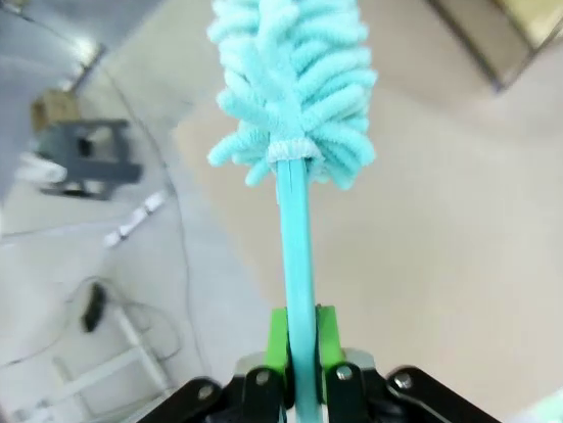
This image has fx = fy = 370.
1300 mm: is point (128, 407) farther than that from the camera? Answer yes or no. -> yes
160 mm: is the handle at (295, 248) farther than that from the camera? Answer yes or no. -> no
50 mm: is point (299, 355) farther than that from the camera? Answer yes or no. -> yes
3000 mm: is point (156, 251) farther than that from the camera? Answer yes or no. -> no
